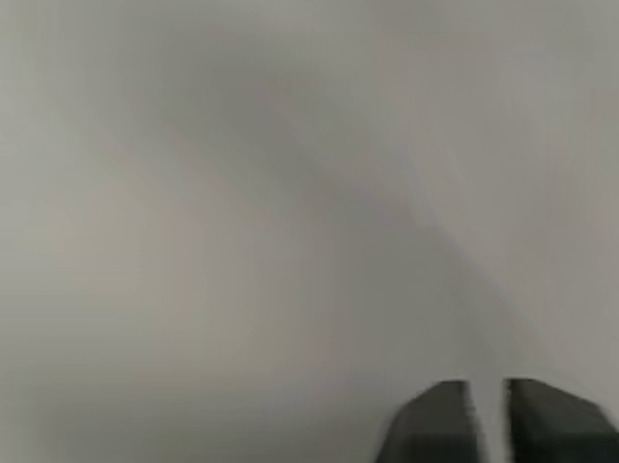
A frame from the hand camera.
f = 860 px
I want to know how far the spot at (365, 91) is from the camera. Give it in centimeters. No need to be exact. 12 cm
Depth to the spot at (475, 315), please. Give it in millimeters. 109 mm
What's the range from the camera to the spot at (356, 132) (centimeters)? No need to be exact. 12 cm
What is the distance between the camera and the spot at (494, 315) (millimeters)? 109 mm
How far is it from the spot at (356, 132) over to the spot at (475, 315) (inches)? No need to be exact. 1 in
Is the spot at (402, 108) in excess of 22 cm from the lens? Nope
